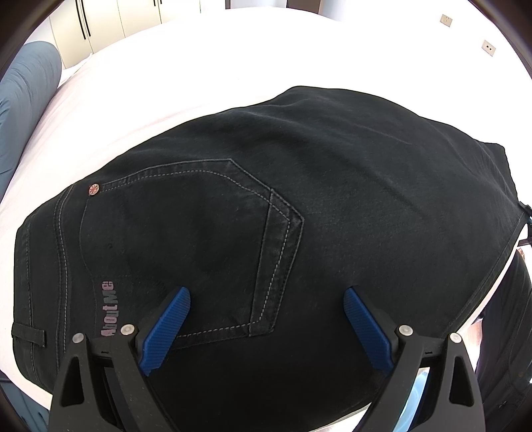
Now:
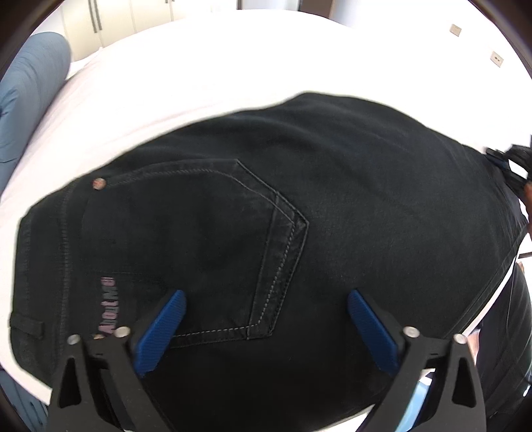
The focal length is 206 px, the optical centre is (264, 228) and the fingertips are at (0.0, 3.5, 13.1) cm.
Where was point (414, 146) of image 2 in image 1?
[408, 137]
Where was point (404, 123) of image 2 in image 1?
[396, 112]
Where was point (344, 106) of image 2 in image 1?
[334, 98]
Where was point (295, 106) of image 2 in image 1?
[285, 102]
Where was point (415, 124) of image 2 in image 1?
[408, 113]
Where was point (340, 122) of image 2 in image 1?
[331, 115]
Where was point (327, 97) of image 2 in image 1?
[317, 90]
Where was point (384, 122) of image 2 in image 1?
[375, 113]
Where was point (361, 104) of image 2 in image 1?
[350, 95]
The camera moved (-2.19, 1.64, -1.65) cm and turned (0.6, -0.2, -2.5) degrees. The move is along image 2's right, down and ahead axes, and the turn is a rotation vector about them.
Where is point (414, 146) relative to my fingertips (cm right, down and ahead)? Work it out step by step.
In image 1: (408, 137)
Lens distortion: too large to triangulate
Depth by eye: about 14.0 cm
Right of the camera: about 13.8 cm
Down from the camera: about -7.5 cm
Offset = (right, down, depth) - fingertips = (13.8, -7.5, 14.0) - (0.0, 3.5, 13.1) = (13.8, -11.0, 0.9) cm
Would the fingertips close on that exact spot? no
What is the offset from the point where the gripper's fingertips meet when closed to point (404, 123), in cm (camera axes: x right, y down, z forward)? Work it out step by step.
In image 1: (396, 112)
Lens distortion: too large to triangulate
Depth by eye: about 14.9 cm
Right of the camera: about 14.0 cm
Down from the camera: about -10.5 cm
Offset = (right, down, depth) - fingertips = (14.0, -10.5, 14.9) - (0.0, 3.5, 13.1) = (14.0, -14.0, 1.8) cm
Would the fingertips close on that exact spot? no
